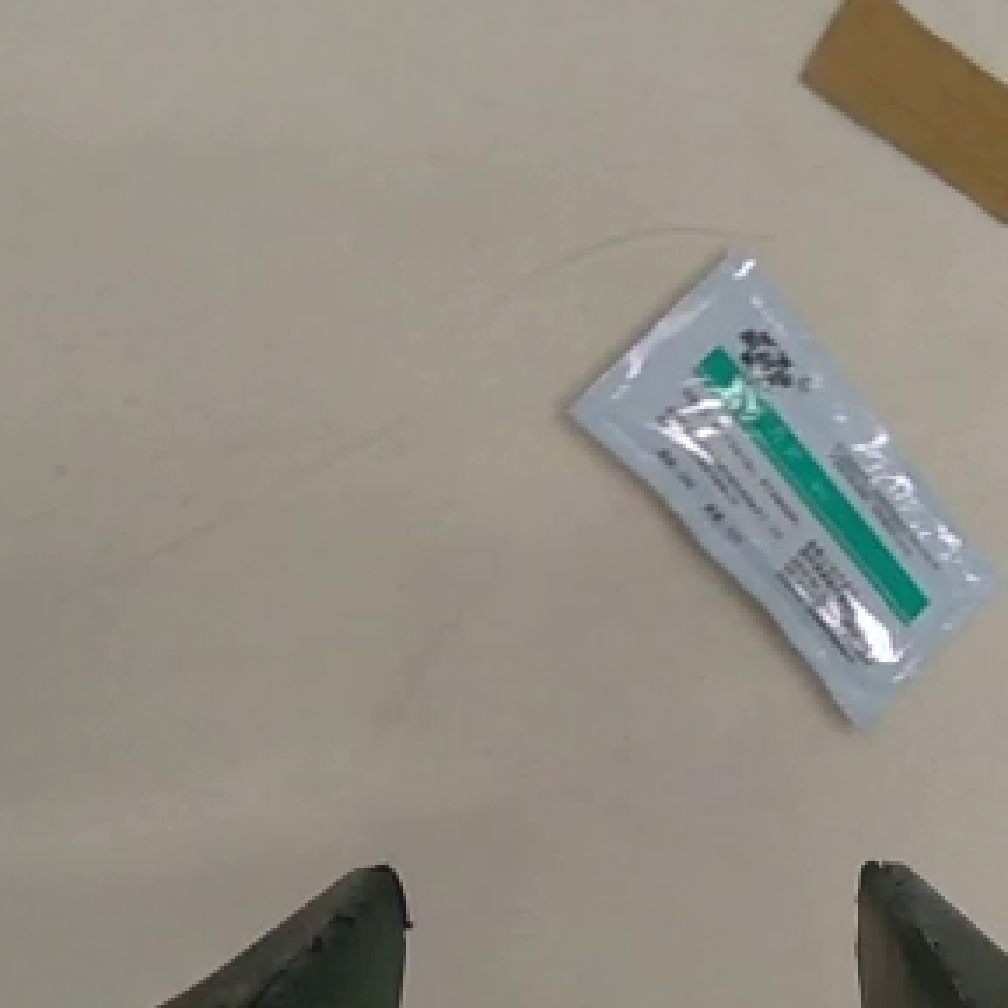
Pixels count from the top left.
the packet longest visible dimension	0.092m.
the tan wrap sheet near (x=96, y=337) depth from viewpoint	0.233m.
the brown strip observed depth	0.285m.
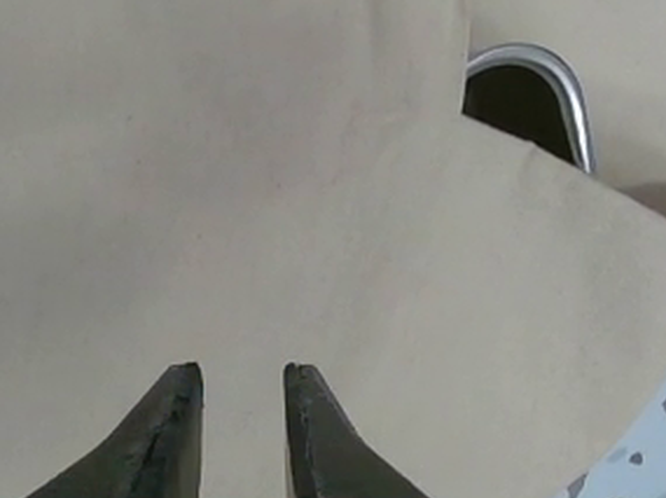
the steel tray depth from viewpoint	0.238m.
